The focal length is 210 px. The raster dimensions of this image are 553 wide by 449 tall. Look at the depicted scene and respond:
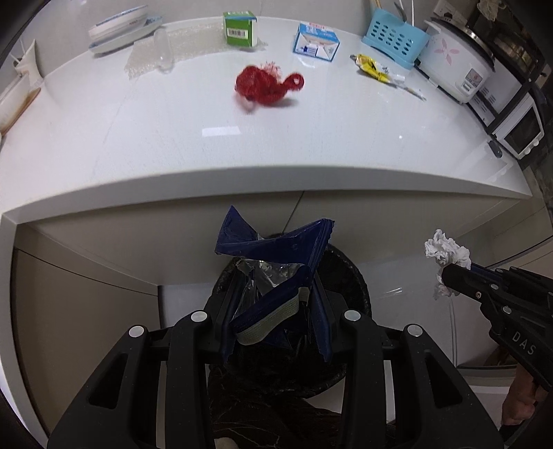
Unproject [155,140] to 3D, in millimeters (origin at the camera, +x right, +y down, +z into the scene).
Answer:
(-101, -73, 149)

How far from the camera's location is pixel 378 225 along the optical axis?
1.284ft

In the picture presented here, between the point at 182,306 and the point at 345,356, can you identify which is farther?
the point at 182,306

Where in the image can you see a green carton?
[240, 28]

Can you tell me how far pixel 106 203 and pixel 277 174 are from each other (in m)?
0.160

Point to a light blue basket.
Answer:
[392,37]

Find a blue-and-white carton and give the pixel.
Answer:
(316, 42)

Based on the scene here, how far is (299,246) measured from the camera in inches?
4.08

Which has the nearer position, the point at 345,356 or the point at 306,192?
the point at 345,356

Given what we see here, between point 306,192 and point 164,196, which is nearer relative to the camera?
point 164,196

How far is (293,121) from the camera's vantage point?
6.95 inches

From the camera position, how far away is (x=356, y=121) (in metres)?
0.194

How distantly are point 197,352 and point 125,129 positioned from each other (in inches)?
7.88

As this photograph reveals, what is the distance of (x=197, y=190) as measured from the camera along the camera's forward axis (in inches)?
6.54

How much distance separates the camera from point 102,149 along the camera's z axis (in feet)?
0.456

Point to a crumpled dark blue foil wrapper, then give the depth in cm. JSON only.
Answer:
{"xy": [276, 249], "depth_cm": 10.5}

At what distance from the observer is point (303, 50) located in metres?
0.243

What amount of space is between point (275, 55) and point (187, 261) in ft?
1.427

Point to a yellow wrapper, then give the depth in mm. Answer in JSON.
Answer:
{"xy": [372, 66], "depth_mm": 248}

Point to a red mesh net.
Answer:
[266,86]

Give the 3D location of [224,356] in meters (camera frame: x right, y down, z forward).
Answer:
(-0.018, 0.046, 0.065)

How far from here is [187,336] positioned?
6.4 cm

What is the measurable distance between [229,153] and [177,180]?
45 millimetres
